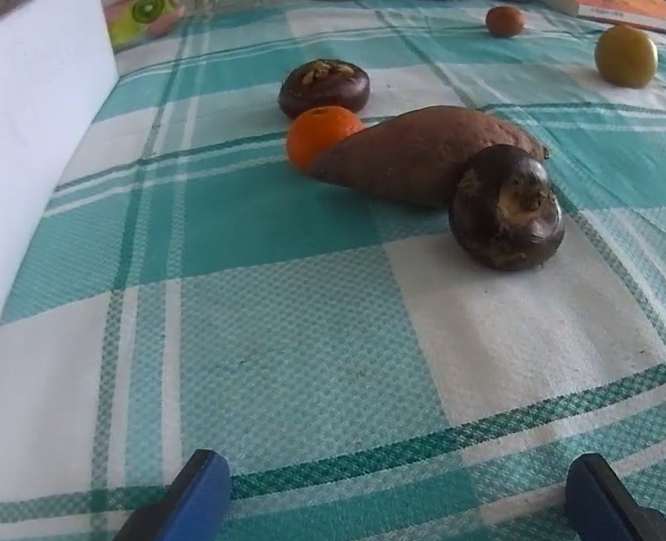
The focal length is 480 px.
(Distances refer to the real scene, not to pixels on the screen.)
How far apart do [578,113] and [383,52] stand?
5.84 inches

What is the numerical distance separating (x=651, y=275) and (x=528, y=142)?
0.07 metres

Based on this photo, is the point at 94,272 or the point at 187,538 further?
the point at 94,272

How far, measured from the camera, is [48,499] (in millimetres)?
111

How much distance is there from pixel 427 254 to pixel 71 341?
5.15 inches

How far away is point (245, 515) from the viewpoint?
108mm

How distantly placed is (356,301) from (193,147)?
0.14 meters

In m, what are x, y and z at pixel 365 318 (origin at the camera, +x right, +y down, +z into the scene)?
(0.010, 0.015, 0.150)

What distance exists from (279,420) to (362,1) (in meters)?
0.47

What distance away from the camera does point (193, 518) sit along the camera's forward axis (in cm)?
8.9

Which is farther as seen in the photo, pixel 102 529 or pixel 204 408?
pixel 204 408

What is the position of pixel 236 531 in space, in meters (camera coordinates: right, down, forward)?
(-0.026, 0.063, 0.105)

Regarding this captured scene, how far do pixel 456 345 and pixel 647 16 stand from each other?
54.0 cm

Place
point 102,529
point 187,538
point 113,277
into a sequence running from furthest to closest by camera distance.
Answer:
point 113,277 → point 102,529 → point 187,538

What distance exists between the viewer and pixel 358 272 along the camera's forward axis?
0.540ft

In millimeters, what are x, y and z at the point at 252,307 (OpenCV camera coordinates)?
(-26, 12, 158)

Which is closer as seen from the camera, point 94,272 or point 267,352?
point 267,352

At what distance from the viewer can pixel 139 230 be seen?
195 millimetres

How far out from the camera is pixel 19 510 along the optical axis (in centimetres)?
10.9

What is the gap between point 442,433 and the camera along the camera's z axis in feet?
0.39

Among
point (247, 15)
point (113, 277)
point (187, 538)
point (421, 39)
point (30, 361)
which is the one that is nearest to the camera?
point (187, 538)

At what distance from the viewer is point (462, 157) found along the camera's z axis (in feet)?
0.53

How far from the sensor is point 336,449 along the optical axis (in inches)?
4.70
